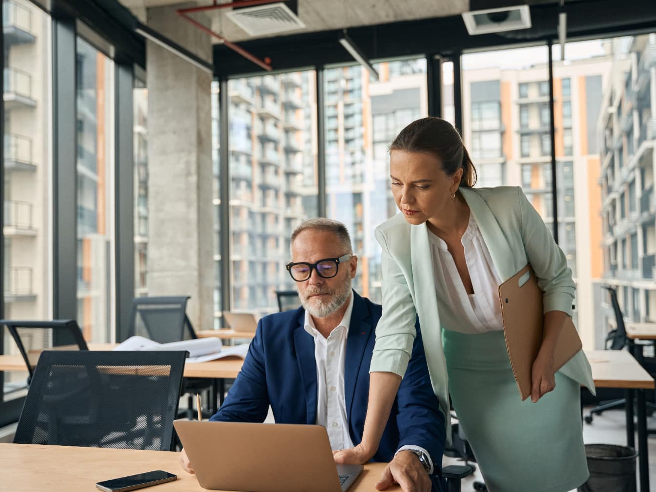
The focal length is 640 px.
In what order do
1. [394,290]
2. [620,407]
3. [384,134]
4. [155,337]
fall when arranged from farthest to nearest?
[384,134]
[620,407]
[155,337]
[394,290]

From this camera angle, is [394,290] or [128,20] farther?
[128,20]

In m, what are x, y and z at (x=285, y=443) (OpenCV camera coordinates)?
(-0.08, 0.35, 1.14)

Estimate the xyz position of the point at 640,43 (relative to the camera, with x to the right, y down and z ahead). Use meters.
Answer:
(2.92, -1.90, 5.95)

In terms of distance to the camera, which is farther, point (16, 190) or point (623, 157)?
point (623, 157)

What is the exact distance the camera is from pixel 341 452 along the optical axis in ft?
4.63

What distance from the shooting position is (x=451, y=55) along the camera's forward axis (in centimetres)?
641

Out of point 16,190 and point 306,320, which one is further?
point 16,190

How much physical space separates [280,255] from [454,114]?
2.39m

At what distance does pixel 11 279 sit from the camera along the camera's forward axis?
4.60 metres

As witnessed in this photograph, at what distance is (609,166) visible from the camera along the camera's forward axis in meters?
6.03

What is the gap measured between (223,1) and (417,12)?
6.14ft

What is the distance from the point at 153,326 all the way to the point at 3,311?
1.01 m

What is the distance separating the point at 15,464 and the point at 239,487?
62cm

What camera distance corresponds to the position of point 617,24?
5853mm

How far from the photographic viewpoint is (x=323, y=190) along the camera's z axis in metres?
6.84

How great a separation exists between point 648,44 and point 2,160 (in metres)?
5.56

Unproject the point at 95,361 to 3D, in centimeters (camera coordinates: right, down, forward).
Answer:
(-68, 34, 187)

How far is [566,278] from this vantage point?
1.63 metres

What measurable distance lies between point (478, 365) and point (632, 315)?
5000mm

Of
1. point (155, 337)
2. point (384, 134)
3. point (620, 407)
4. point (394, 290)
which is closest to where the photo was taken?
point (394, 290)

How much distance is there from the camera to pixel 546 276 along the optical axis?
1624 mm

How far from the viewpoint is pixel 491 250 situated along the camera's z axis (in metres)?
1.53
